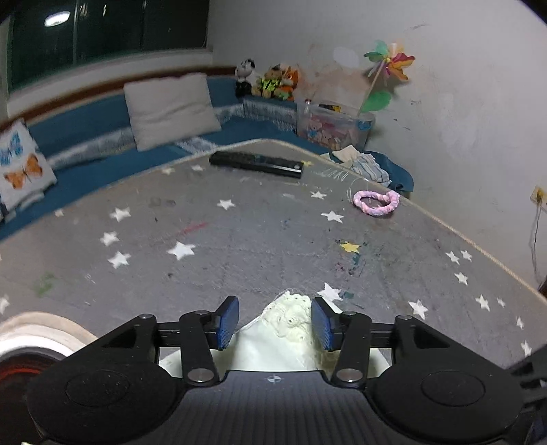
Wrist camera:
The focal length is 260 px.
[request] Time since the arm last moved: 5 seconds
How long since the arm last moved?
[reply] 5 seconds
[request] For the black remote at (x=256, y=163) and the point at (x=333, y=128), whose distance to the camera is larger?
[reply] point at (x=333, y=128)
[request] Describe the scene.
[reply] A grey surface printed with white stars fills the middle of the view, with a dark remote-like object, a pink ring and a bunched white cloth on it. Behind it are a blue sofa with a pale cushion, some small soft toys, a clear container and a colourful pinwheel. Black gripper fingers with blue tips reach in from the bottom edge.
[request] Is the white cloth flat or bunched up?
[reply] The white cloth is bunched up.
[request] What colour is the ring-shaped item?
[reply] It is pink.
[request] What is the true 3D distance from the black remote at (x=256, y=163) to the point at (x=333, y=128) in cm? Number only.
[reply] 106.2
